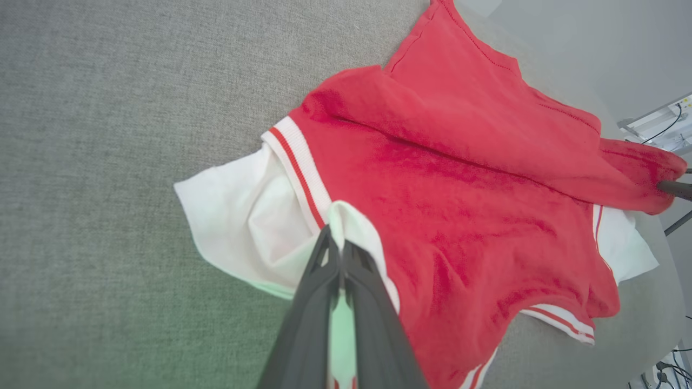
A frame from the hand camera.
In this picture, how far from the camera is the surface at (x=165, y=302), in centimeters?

Its depth is about 10.4 centimeters.

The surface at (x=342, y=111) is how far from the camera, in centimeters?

That's 15.0 centimeters.

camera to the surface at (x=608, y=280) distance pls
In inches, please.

About 8.7 inches.

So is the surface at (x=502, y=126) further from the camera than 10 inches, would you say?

No

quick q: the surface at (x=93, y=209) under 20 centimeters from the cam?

Yes

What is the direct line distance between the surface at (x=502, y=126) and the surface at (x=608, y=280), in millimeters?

I get 170 millimeters.

